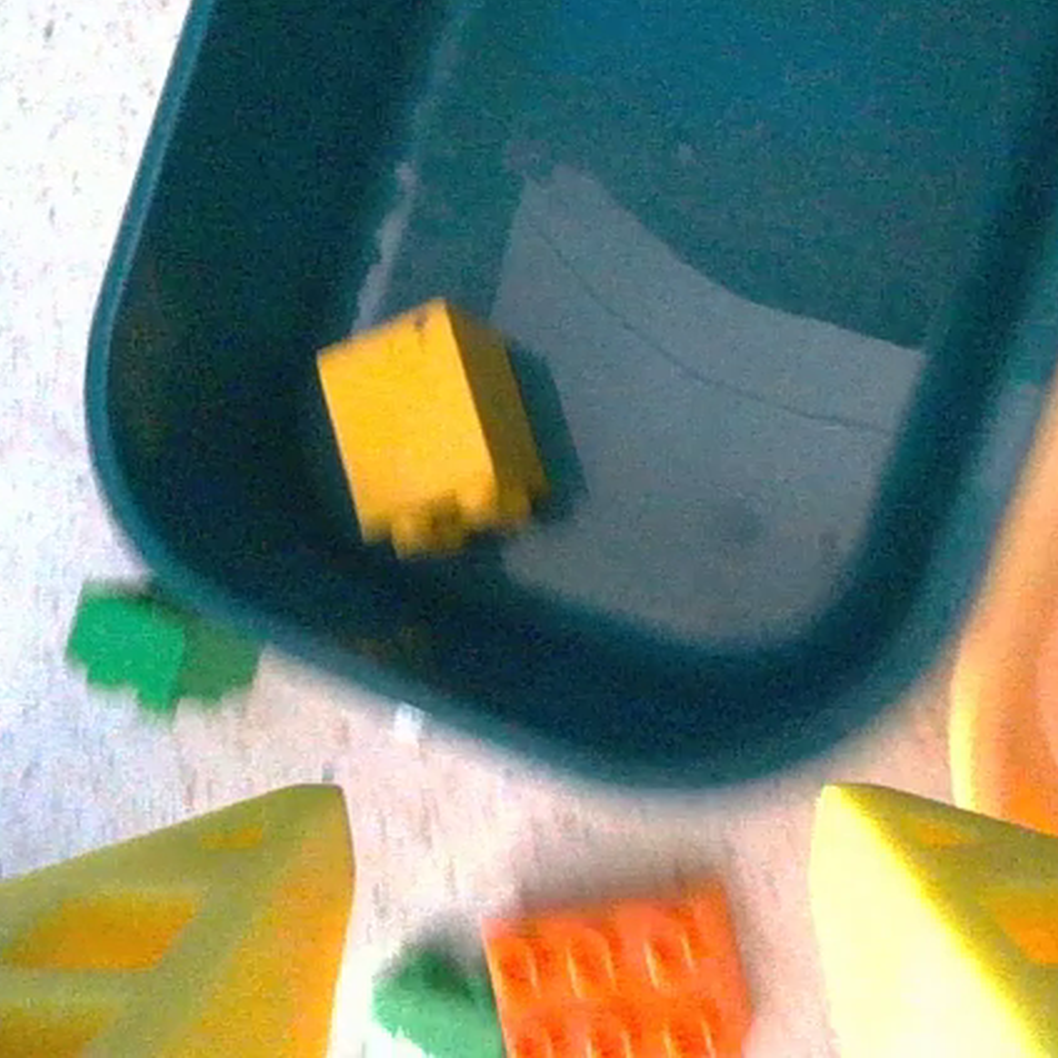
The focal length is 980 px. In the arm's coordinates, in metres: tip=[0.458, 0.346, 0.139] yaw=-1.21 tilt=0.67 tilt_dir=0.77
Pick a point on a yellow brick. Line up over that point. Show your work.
Yellow brick: at (420, 390)
Where the gripper would land: (691, 751)
Offset right in the image ≈ -0.059 m
Offset up in the image ≈ 0.066 m
Image right, in the arm's axes = (cos(yaw), sin(yaw)) = (cos(-1.21), sin(-1.21)) = (0.353, -0.936)
Image up, in the arm's axes = (-sin(yaw), cos(yaw)) = (0.936, 0.353)
Move = offset right × image right + offset up × image up = -0.059 × (0.353, -0.936) + 0.066 × (0.936, 0.353) = (0.041, 0.079) m
Target = tip + move = (0.458, 0.346) + (0.041, 0.079) = (0.499, 0.425) m
Length of the move = √(0.041² + 0.079²) = 0.089 m
Already lined up (within 0.02 m)? 0.089 ≥ 0.02, so no
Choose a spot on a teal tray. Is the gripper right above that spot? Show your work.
Teal tray: at (764, 135)
Where the gripper would land: (691, 751)
Offset right in the image ≈ 0.009 m
Offset up in the image ≈ 0.124 m
Image right, in the arm's axes = (cos(yaw), sin(yaw)) = (cos(-1.21), sin(-1.21)) = (0.353, -0.936)
Image up, in the arm's axes = (-sin(yaw), cos(yaw)) = (0.936, 0.353)
Move = offset right × image right + offset up × image up = 0.009 × (0.353, -0.936) + 0.124 × (0.936, 0.353) = (0.119, 0.035) m
Target = tip + move = (0.458, 0.346) + (0.119, 0.035) = (0.577, 0.381) m
Length of the move = √(0.119² + 0.035²) = 0.124 m
Lined up (within 0.02 m)? 0.124 ≥ 0.02, so no
